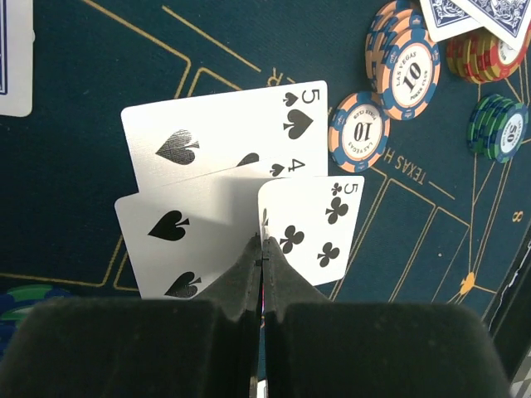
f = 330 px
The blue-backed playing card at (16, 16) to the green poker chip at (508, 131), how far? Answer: 259mm
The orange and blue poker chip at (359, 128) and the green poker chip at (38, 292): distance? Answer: 148mm
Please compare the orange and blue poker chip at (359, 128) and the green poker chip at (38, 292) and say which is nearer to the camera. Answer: the green poker chip
